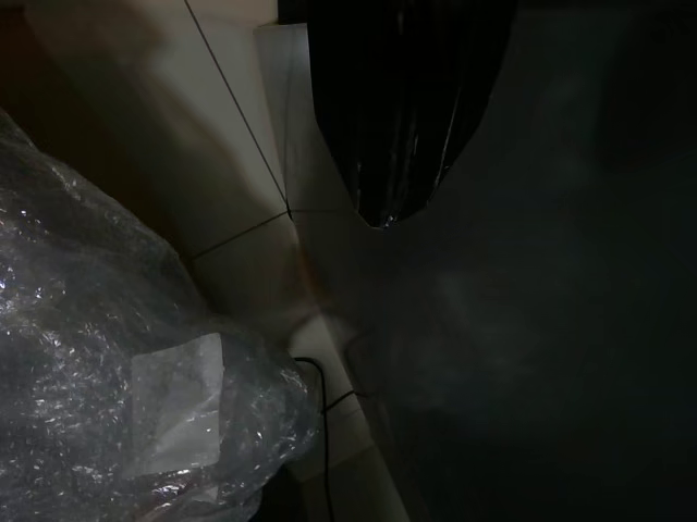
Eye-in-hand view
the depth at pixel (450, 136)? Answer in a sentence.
Measured from the camera, pixel (450, 136) is 7.9 centimetres away.

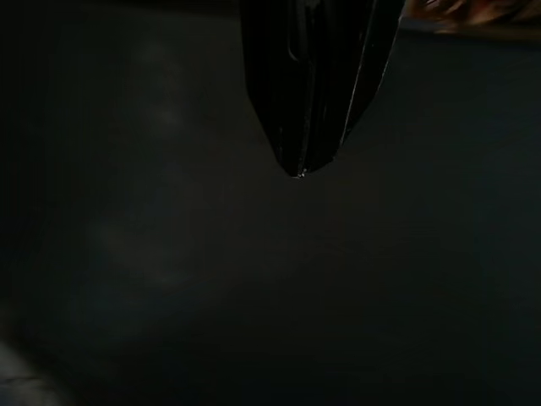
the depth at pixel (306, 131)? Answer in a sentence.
Measured from the camera, pixel (306, 131) is 8.3 centimetres away.

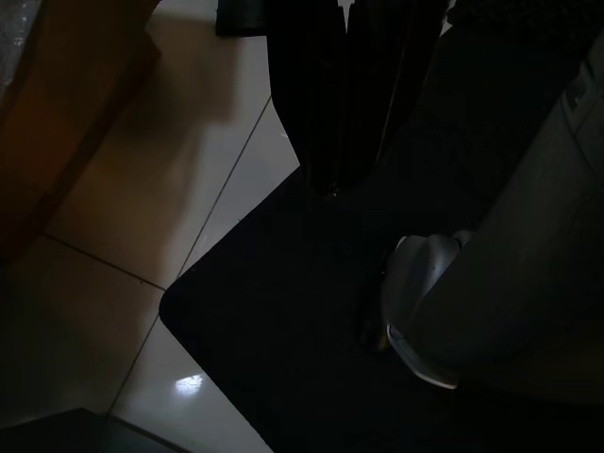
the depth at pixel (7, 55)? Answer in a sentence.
Measured from the camera, pixel (7, 55) is 39.7 centimetres away.

